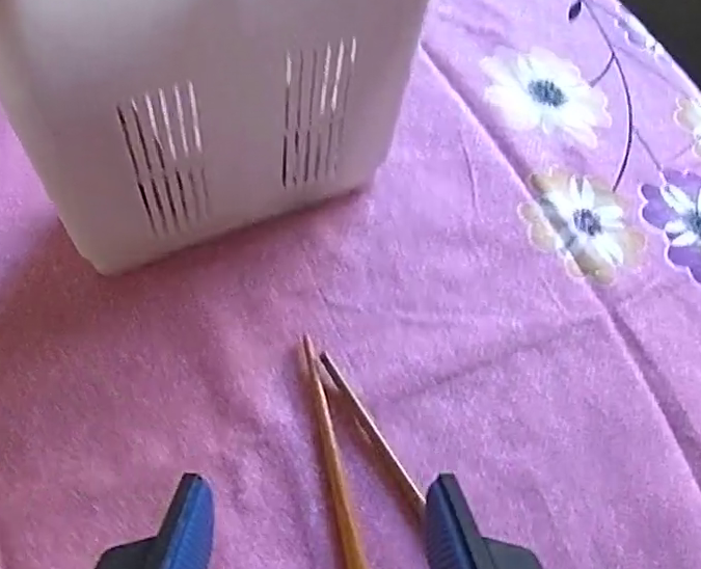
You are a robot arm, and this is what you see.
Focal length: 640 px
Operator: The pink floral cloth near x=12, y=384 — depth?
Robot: 0.224 m
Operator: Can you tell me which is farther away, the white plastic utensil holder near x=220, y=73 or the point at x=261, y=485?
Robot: the point at x=261, y=485
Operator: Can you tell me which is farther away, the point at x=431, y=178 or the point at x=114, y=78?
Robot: the point at x=431, y=178
